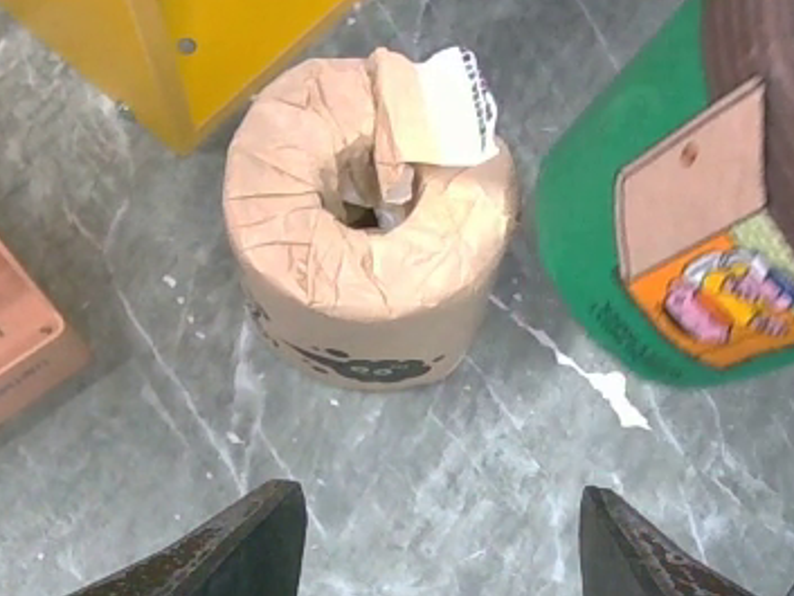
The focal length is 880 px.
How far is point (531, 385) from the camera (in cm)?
43.3
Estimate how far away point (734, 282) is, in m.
0.255
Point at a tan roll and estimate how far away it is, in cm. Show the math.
Position in the image: (374, 309)
Endpoints: (229, 175), (498, 262)
Apparent span = √((498 − 229)² + (262 − 175)²) = 283 px
Actual span ≈ 10.2 cm
Distance = focal length × actual span / apparent span = 880 × 10.2 / 283 = 31.7 cm
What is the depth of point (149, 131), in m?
0.438
